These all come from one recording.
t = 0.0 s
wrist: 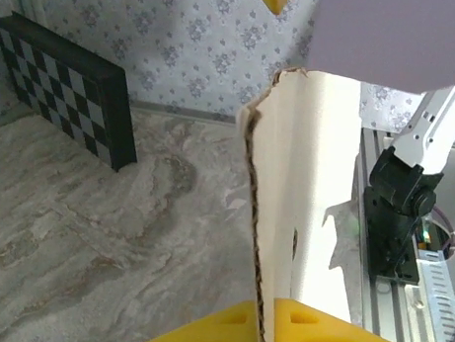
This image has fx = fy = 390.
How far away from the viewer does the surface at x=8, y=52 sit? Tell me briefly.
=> About 797 millimeters.
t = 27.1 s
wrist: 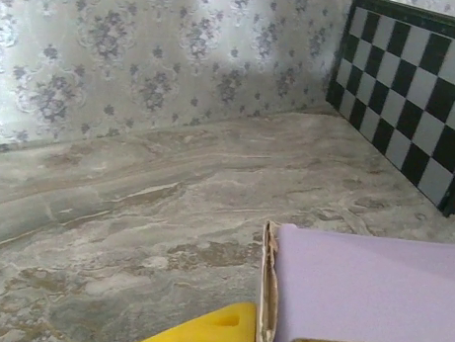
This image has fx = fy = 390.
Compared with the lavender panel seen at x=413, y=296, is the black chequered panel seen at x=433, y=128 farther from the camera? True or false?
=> True.
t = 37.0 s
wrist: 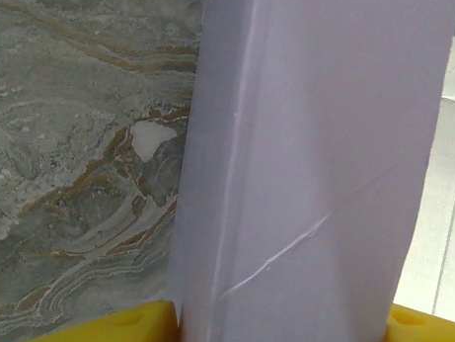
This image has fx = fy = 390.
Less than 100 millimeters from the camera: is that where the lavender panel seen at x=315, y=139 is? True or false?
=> True.
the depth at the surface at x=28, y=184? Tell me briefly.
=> Looks like 184 millimeters.
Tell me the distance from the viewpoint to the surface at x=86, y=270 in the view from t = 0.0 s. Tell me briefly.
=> Depth: 533 millimeters.
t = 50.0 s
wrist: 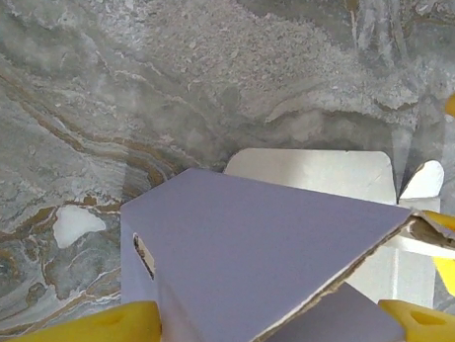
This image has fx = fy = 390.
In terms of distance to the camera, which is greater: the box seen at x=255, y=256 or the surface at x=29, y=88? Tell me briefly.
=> The surface at x=29, y=88 is farther.
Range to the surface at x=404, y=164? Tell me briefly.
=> It's 258 millimeters away.
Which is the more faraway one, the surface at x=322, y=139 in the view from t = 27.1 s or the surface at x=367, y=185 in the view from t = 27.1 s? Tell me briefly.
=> The more distant is the surface at x=322, y=139 in the view from t = 27.1 s.
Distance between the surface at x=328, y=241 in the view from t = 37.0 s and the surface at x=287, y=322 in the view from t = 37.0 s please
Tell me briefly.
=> It's about 16 millimeters.
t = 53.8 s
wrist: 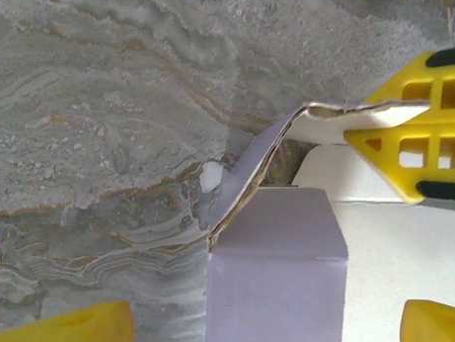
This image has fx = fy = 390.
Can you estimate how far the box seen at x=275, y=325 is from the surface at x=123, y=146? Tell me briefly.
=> Just about 162 millimeters.
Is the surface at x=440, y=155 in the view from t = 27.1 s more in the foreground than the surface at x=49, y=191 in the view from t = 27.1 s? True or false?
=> False.
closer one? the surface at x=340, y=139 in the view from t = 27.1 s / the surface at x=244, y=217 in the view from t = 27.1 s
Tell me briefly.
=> The nearer one is the surface at x=244, y=217 in the view from t = 27.1 s.
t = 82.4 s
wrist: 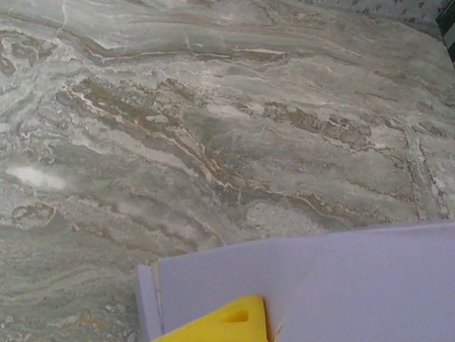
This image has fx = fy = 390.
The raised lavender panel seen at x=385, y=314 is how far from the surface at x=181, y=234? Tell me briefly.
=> About 206 millimeters.
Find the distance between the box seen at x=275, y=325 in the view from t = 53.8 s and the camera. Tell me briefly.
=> It's roughly 107 millimeters from the lens.
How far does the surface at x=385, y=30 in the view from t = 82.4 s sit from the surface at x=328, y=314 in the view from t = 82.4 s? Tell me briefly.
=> They're about 587 millimeters apart.
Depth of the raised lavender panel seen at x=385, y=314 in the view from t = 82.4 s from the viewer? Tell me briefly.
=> 54 millimeters or so.
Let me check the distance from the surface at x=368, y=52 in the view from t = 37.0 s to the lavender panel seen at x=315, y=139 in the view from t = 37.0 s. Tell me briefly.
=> Around 17 millimeters, point to point.
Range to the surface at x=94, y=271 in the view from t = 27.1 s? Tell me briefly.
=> 257 millimeters from the camera.
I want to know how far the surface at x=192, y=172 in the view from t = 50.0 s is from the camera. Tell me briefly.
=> Close to 193 millimeters.
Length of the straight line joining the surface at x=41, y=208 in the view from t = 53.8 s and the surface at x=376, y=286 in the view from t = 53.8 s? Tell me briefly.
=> Around 221 millimeters.
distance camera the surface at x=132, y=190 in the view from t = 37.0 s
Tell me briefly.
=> I'd say 196 millimeters.
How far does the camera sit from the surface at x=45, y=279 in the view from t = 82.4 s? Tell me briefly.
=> Maybe 212 millimeters.
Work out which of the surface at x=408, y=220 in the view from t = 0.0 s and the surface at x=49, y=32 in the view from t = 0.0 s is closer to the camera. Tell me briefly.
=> Going with the surface at x=408, y=220 in the view from t = 0.0 s.
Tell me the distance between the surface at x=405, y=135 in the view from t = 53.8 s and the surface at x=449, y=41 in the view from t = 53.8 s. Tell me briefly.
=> Just about 175 millimeters.
